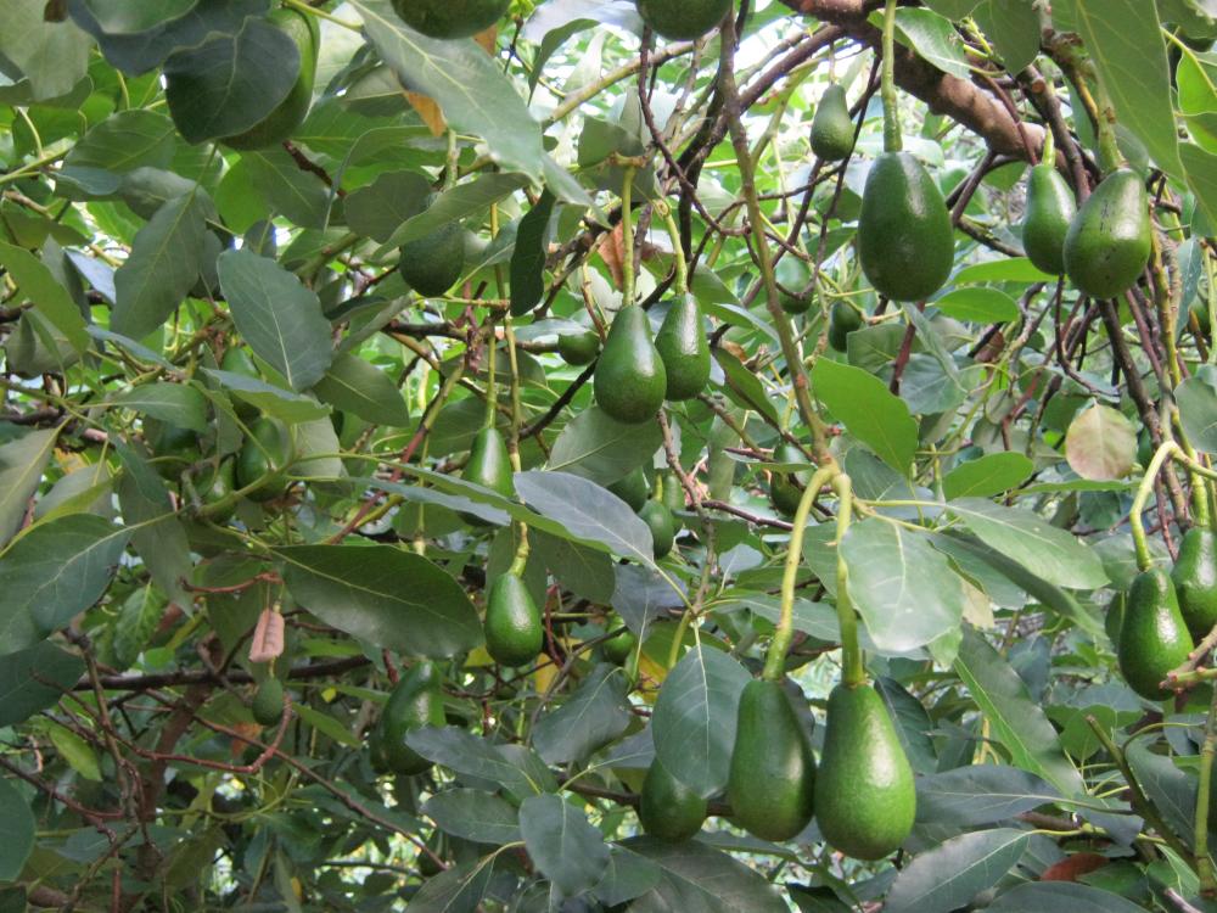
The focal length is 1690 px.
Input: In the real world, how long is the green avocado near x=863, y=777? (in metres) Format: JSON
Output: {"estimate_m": 0.1}
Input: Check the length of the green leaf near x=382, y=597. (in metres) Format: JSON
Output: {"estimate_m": 0.2}
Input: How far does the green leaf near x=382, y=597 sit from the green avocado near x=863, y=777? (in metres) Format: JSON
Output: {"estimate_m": 0.6}
